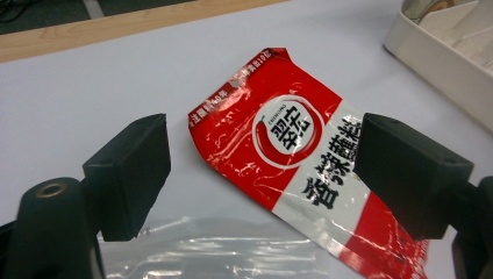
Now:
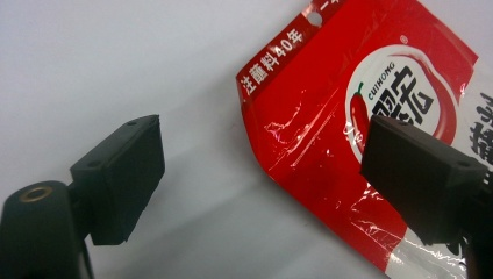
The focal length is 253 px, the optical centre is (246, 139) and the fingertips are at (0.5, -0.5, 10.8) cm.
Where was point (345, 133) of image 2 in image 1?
[253, 141]
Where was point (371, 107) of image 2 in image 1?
[270, 128]
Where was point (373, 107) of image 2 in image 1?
[271, 128]
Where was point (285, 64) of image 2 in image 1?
[217, 108]
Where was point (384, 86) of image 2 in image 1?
[279, 117]
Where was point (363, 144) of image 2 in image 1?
[262, 147]
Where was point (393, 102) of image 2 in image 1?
[284, 126]
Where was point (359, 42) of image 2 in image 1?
[263, 94]
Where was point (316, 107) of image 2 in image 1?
[236, 129]
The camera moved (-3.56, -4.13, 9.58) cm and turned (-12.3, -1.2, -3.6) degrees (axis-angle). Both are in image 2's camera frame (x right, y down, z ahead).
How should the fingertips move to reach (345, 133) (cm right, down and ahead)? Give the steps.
Same point in image 1: (253, 141)
Lens distortion: small
Without the rotation = (253, 141) rotated by (12.3, 1.2, 3.6) degrees = (260, 87)
Disparity in x = 260 − 345 = -85 px
Pixels from centre = 260 − 246 = 14 px
Depth = (focal length × move right − pixels from centre × move ahead) ÷ disparity = (253 × (-3.56) − 14 × 9.58) ÷ (-85) = (-900.68 − 134.12) ÷ (-85) = -1034.8 ÷ (-85) = 12.2 cm
Right of the camera = (x − centre x) × depth ÷ focal length = (345 − 246) × 12.2 ÷ 253 = 4.8 cm
Down from the camera = (y − centre y) × depth ÷ focal length = (133 − 139) × 12.2 ÷ 253 = -0.3 cm
Offset = (right, down, depth) − fingertips = (4.8, -0.3, 12.2) − (0.5, -0.5, 10.8) = (4.3, 0.2, 1.4) cm
Between the fingers? maybe
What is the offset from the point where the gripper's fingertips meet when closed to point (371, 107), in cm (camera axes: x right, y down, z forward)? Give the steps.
Same point in image 1: (270, 128)
Lens distortion: small
Without the rotation = (270, 128) rotated by (12.3, 1.2, 3.6) degrees = (279, 74)
Disparity in x = 279 − 371 = -92 px
Pixels from centre = 279 − 246 = 33 px
Depth = (focal length × move right − pixels from centre × move ahead) ÷ disparity = (253 × (-3.56) − 33 × 9.58) ÷ (-92) = (-900.68 − 316.14) ÷ (-92) = -1216.82 ÷ (-92) = 13.2 cm
Right of the camera = (x − centre x) × depth ÷ focal length = (371 − 246) × 13.2 ÷ 253 = 6.5 cm
Down from the camera = (y − centre y) × depth ÷ focal length = (107 − 139) × 13.2 ÷ 253 = -1.7 cm
Offset = (right, down, depth) − fingertips = (6.5, -1.7, 13.2) − (0.5, -0.5, 10.8) = (6.0, -1.2, 2.4) cm
Between the fingers? no
